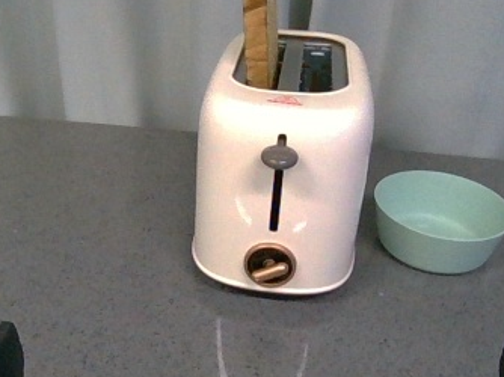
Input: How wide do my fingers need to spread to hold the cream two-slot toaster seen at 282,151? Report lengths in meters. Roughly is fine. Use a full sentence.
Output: The cream two-slot toaster seen at 282,151 is approximately 0.12 meters in width.
